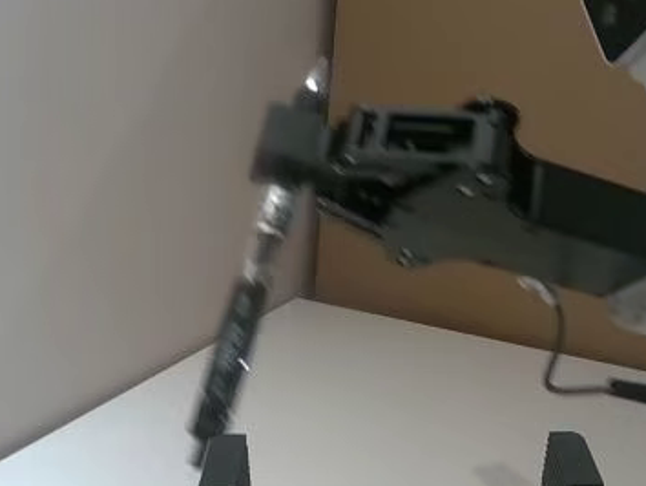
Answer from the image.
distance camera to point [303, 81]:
30.3 inches
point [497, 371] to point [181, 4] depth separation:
4.3 inches
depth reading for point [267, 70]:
27.4 inches
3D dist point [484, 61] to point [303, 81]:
7.4 inches
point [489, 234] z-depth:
9.7 inches
